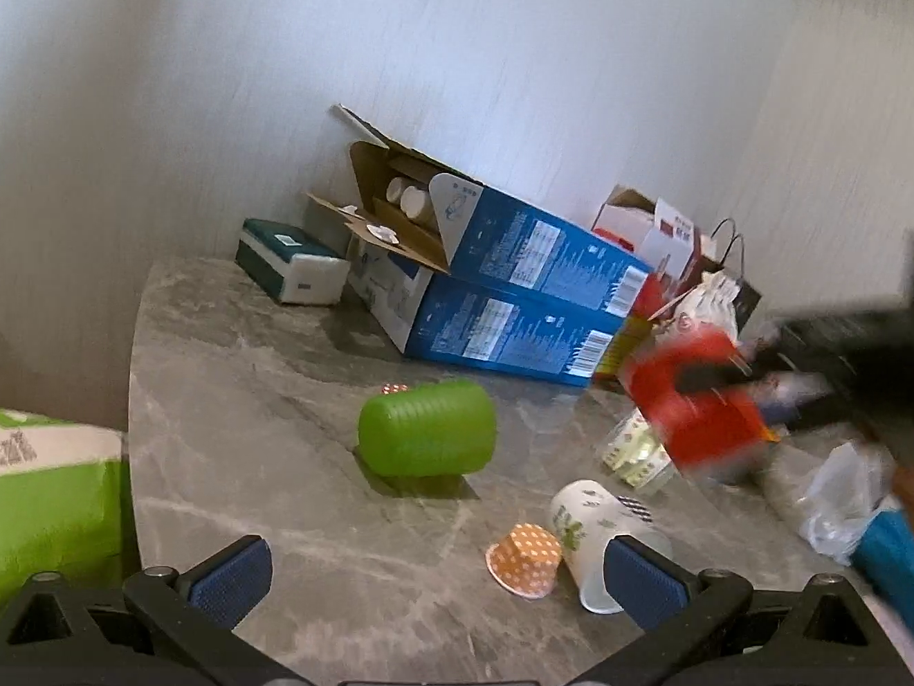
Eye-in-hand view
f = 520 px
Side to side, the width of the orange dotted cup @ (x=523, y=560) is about 5 cm.
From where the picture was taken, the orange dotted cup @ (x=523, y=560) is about 31 cm away.
